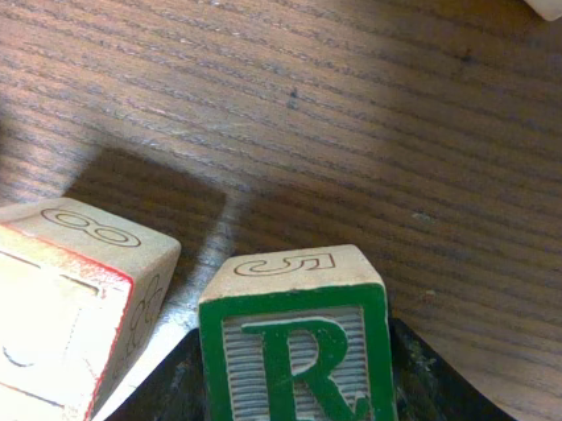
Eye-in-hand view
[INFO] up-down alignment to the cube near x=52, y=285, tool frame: up by 32 millimeters
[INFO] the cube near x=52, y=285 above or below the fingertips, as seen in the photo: above
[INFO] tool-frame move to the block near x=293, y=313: right by 1 millimeter, then up by 28 millimeters, then back by 18 millimeters
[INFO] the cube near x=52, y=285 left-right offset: left by 37 millimeters
